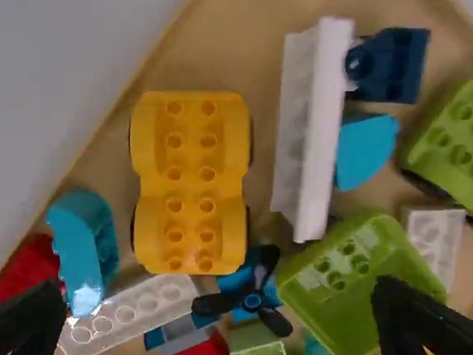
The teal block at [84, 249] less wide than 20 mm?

no

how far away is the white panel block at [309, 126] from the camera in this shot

~141 mm

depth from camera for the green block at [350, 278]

~181 mm

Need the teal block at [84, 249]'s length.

~63 mm

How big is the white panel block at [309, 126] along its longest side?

~99 mm

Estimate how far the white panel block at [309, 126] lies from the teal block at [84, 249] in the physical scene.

~126 mm

